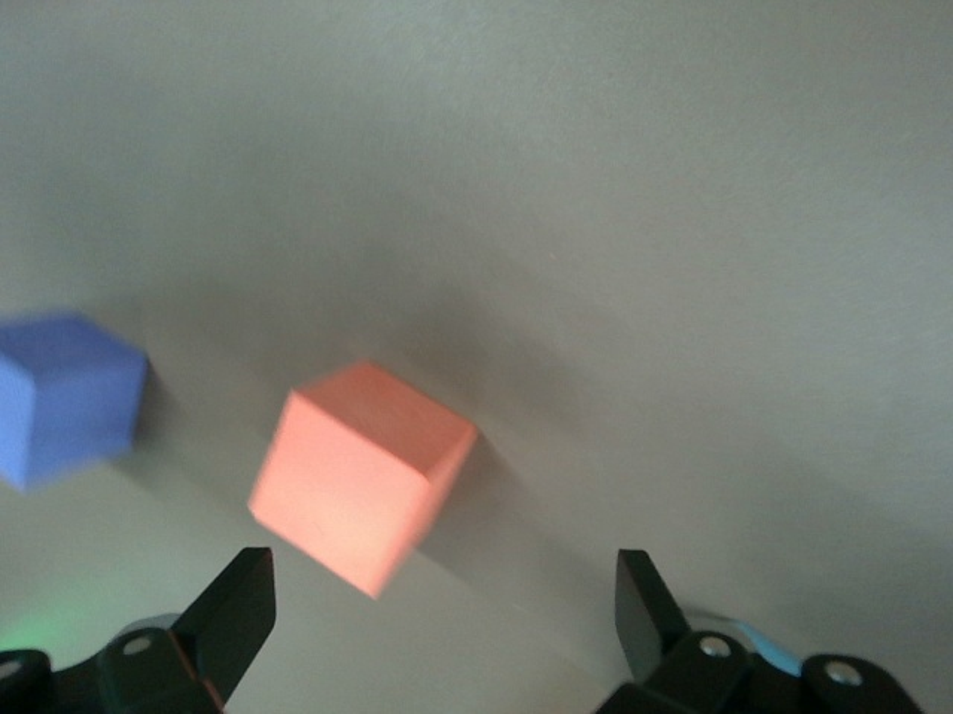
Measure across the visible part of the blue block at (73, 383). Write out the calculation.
Real size ≈ 8.5 cm
Edges: (73, 314), (73, 469)
Size in pixels = 469 - 314 = 155 px
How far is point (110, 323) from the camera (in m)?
0.313
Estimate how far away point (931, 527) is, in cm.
21.7
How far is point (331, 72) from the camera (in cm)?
24.7
